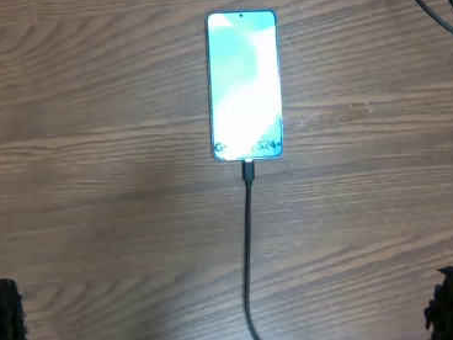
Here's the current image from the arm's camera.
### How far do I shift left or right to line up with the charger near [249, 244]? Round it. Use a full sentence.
The lateral move that lines the hand up with the charger near [249, 244] is 4 cm right.

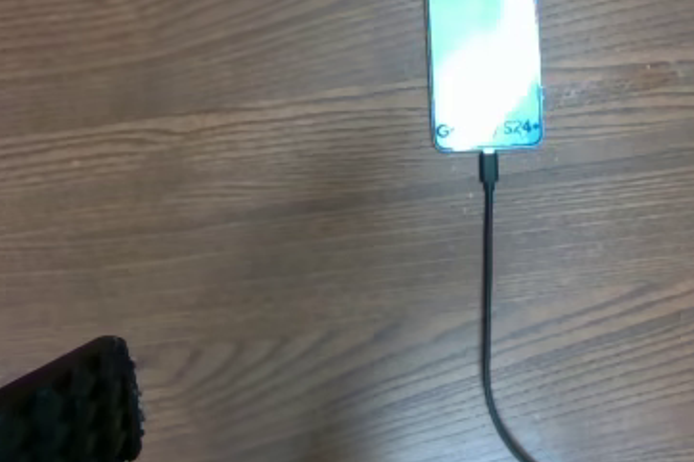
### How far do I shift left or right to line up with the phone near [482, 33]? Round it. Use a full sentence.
The lateral move that lines the hand up with the phone near [482, 33] is 3 cm right.

